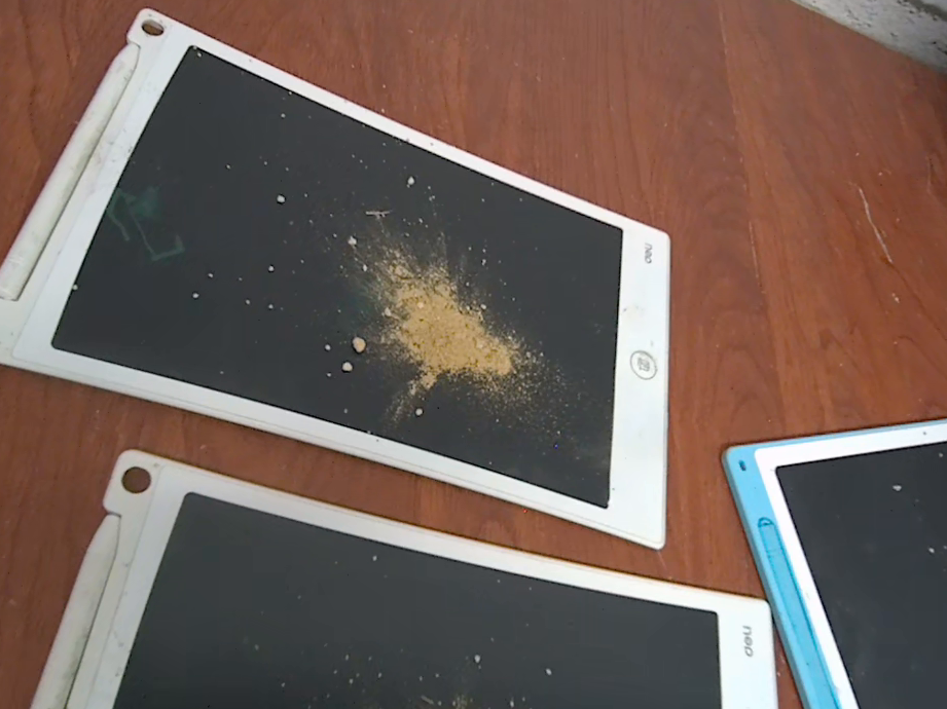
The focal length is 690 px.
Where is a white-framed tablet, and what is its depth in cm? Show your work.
Location: (271, 266)
Edges: (49, 179), (667, 353)
Size in the image = sqrt((667 - 49)^2 + (353 - 179)^2) = 642 px
Real size: about 25.2 cm
Distance from the camera = focal length * real size / size in the image = 690 * 25.2 / 642 = 27.1 cm
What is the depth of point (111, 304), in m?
0.235
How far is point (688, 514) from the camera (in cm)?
29.2
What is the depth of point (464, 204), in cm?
30.8
